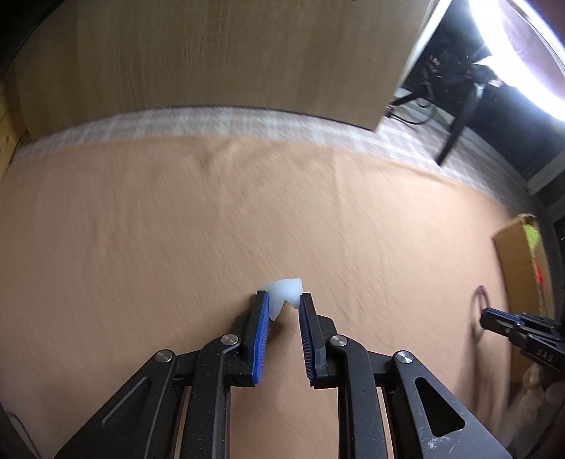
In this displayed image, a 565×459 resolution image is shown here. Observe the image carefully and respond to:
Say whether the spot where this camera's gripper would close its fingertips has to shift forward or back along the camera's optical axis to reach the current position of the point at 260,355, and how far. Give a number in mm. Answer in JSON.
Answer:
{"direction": "back", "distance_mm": 53}

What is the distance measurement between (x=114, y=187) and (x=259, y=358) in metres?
0.195

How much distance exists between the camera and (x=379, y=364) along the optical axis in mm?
68

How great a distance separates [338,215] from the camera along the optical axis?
184 millimetres

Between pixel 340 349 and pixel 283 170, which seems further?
pixel 283 170

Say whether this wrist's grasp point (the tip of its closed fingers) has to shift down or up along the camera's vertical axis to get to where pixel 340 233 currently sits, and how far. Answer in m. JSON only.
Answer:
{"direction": "up", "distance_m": 0.041}

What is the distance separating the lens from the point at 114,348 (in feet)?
0.359

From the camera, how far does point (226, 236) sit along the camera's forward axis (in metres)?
0.159

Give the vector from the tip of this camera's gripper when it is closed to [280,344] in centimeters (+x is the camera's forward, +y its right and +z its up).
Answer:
(0.7, -0.2, -3.5)

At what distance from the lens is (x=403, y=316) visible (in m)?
0.161

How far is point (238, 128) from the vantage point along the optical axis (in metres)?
0.208

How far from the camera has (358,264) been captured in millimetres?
170

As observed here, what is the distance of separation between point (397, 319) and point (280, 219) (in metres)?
0.130

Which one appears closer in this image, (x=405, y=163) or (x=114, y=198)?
(x=114, y=198)

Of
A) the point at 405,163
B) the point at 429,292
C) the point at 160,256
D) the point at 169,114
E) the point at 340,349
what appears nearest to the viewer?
the point at 340,349

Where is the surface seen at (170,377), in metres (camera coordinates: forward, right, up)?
(0.057, -0.039, -0.047)

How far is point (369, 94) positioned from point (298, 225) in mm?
199

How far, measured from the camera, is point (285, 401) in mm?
122

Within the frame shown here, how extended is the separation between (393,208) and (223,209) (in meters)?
0.165

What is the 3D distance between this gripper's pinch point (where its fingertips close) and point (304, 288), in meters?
0.029

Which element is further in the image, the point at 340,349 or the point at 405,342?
the point at 405,342

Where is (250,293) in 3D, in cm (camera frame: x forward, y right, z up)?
(14.7, -2.3, -3.6)

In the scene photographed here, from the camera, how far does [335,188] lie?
195 mm

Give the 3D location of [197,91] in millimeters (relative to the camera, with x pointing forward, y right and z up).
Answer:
(178, -92, 159)

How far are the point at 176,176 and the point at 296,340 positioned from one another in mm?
166

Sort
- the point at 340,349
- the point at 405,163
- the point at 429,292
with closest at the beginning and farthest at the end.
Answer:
1. the point at 340,349
2. the point at 429,292
3. the point at 405,163

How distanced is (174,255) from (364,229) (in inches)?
6.23
